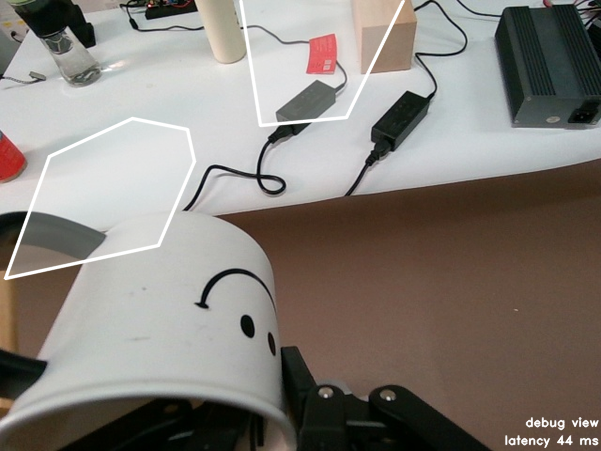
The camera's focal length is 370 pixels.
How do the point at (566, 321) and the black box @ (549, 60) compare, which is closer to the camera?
The point at (566, 321).
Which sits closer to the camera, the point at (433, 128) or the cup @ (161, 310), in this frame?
The cup @ (161, 310).
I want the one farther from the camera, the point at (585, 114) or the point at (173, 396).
The point at (585, 114).
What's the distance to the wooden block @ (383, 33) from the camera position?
62.3 cm.
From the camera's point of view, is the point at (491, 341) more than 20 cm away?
Yes.
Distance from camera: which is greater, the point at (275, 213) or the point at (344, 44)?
The point at (344, 44).
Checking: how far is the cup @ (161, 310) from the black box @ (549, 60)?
69.8 cm.
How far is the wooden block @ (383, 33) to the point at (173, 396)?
67.2 cm.
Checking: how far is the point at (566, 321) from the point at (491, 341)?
9.0 cm.
